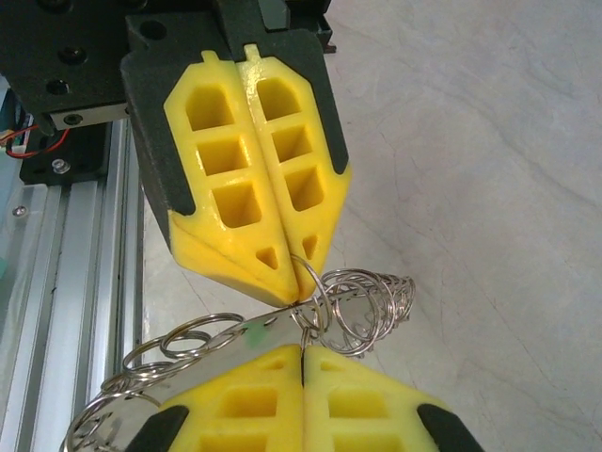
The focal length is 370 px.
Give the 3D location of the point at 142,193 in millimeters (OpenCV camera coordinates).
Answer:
(-133, -29, 319)

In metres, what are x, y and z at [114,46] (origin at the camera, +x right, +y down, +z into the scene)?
(-0.047, -0.047, 0.095)

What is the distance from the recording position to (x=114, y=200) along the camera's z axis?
1.023ft

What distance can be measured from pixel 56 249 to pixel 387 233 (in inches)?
10.40

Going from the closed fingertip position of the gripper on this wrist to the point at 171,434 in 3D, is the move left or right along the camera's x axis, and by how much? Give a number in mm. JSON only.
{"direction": "left", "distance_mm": 21}

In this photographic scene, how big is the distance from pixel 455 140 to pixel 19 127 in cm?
42.9

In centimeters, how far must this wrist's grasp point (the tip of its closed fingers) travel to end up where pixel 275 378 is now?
2.1

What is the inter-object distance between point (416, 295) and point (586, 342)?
4.81 inches

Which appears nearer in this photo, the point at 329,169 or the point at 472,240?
the point at 329,169

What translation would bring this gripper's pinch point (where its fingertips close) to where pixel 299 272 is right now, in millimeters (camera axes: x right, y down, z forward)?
(-1, -23, 3)

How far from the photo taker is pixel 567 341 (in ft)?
0.857

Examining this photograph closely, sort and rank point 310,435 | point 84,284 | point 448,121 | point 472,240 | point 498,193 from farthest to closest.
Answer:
point 448,121, point 498,193, point 472,240, point 84,284, point 310,435

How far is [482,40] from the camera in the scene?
46.8cm

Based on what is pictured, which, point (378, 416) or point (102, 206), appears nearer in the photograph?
point (378, 416)

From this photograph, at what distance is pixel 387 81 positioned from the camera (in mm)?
415

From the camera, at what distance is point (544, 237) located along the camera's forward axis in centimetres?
30.8

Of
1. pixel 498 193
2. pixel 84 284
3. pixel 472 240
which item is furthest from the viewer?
pixel 498 193

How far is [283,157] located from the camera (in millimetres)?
100

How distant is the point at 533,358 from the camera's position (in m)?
0.254

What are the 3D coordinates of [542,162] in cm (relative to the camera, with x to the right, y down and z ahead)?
(23.8, -6.3, 35.5)

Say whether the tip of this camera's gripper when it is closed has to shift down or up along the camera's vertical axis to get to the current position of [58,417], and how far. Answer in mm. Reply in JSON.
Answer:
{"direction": "down", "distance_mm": 81}

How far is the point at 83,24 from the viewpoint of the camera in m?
0.086

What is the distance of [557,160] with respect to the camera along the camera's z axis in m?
0.358

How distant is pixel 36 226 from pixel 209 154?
281 millimetres

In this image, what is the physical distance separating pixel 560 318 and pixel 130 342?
309 millimetres

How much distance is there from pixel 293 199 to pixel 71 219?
0.270 meters

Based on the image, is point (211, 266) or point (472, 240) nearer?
point (211, 266)
